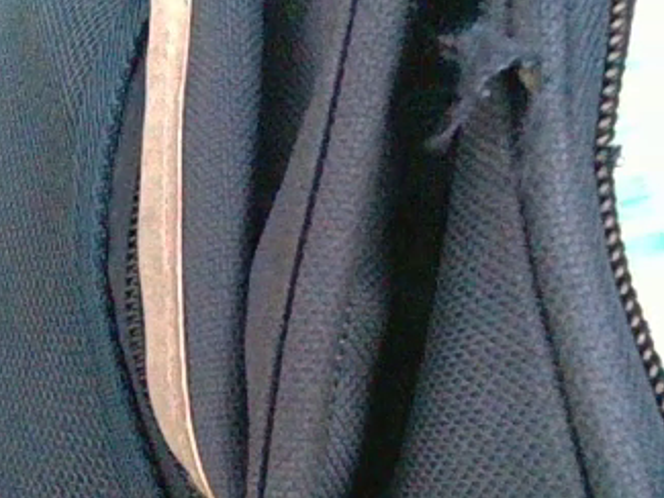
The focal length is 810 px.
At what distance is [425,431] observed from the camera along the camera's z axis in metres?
0.08

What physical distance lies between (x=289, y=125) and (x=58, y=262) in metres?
0.04

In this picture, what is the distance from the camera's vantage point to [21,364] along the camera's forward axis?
0.352ft

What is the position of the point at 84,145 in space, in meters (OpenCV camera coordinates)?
(-0.033, -0.014, 0.106)

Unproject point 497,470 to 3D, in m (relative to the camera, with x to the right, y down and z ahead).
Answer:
(0.015, 0.021, 0.076)

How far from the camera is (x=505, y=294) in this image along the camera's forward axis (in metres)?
0.08

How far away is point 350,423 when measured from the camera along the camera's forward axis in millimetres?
83

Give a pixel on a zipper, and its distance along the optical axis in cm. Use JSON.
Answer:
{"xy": [658, 388], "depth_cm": 7.8}

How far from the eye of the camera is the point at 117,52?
0.345ft

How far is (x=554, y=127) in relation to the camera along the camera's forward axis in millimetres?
76

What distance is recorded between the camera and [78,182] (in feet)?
0.34

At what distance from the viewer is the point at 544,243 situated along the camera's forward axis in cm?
7.6

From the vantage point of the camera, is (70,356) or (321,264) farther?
(70,356)

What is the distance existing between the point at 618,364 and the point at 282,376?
0.100ft
